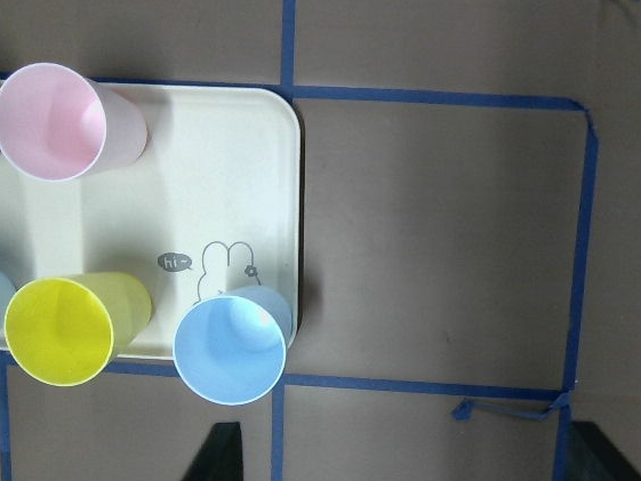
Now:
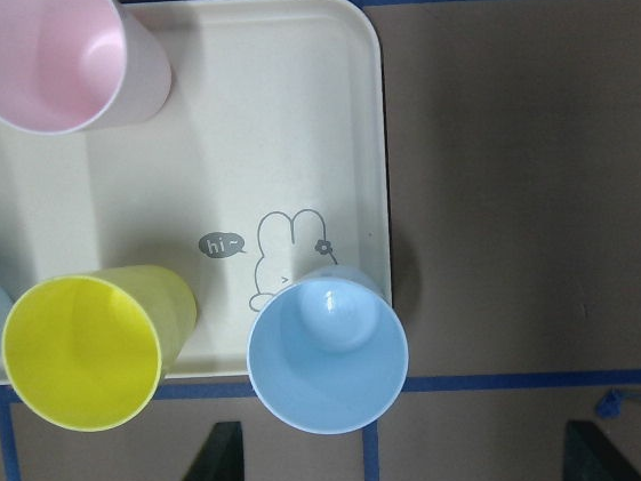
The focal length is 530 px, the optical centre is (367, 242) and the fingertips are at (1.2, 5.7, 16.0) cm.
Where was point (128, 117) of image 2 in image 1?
[113, 164]
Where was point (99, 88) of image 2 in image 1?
[92, 143]
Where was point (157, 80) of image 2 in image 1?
[136, 138]
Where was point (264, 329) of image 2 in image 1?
[191, 328]
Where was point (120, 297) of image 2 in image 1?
[90, 296]
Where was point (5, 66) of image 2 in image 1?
[25, 129]
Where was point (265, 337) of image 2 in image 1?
[191, 334]
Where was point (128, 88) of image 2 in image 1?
[111, 148]
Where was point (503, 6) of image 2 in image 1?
[396, 107]
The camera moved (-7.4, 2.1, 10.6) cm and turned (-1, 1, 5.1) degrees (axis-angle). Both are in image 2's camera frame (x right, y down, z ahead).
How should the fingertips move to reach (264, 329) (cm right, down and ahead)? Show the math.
Same point in image 1: (191, 328)
Lens distortion: small
Without the rotation = (191, 328) rotated by (1, -1, -5.1) degrees = (189, 335)
Parallax in x = 189 - 264 = -75 px
Pixels from centre = 189 - 367 = -178 px
Depth = (focal length × move right - pixels from centre × move ahead) / parallax = (530 × (-7.4) - (-178) × 10.6) / (-75) = (-3922 - (-1886.8)) / (-75) = -2035.2 / (-75) = 27.1 cm
Right of the camera = (x - centre x) × depth / focal length = (264 - 367) × 27.1 / 530 = -5.3 cm
Down from the camera = (y - centre y) × depth / focal length = (329 - 242) × 27.1 / 530 = 4.4 cm
Offset = (right, down, depth) - fingertips = (-5.3, 4.4, 27.1) - (1.2, 5.7, 16.0) = (-6.5, -1.3, 11.1) cm
Between the fingers? no
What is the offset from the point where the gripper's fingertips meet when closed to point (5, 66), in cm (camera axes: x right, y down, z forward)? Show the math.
Same point in image 1: (25, 129)
Lens distortion: small
Without the rotation = (25, 129) rotated by (1, -1, -5.1) degrees = (1, 150)
Parallax in y = 150 - 66 = 84 px
Pixels from centre = 150 - 242 = -92 px
Depth = (focal length × move down - pixels from centre × move ahead) / parallax = (530 × 2.1 - (-92) × 10.6) / 84 = (1113 - (-975.2)) / 84 = 2088.2 / 84 = 24.9 cm
Right of the camera = (x - centre x) × depth / focal length = (5 - 367) × 24.9 / 530 = -17.0 cm
Down from the camera = (y - centre y) × depth / focal length = (66 - 242) × 24.9 / 530 = -8.3 cm
Offset = (right, down, depth) - fingertips = (-17.0, -8.3, 24.9) - (1.2, 5.7, 16.0) = (-18.2, -14.0, 8.9) cm
Between the fingers? no
